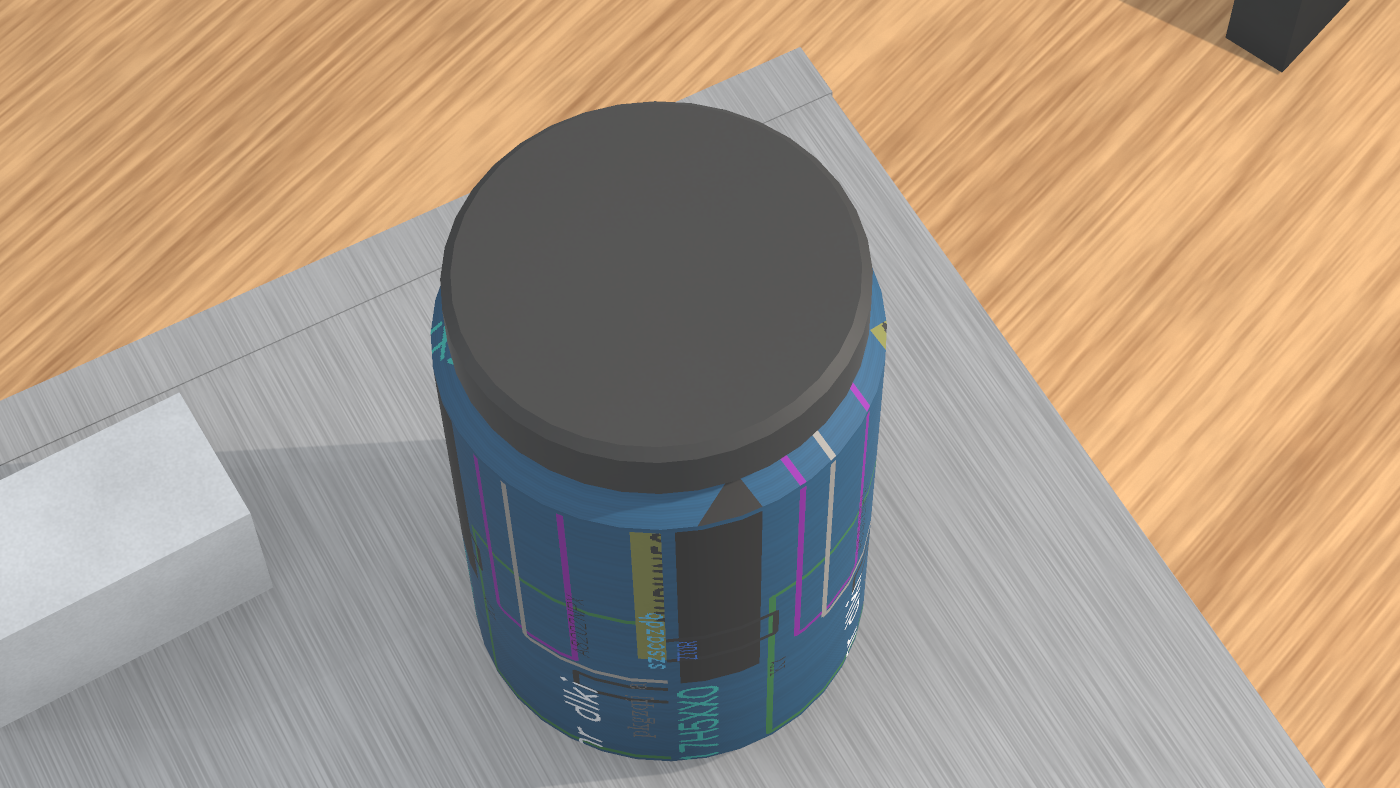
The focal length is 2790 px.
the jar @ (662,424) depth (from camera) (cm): 48.2
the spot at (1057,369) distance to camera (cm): 182.2
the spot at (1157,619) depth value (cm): 60.4
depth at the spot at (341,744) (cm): 59.1
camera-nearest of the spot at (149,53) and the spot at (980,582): spot at (980,582)
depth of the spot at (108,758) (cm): 58.9
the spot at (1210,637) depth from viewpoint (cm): 60.1
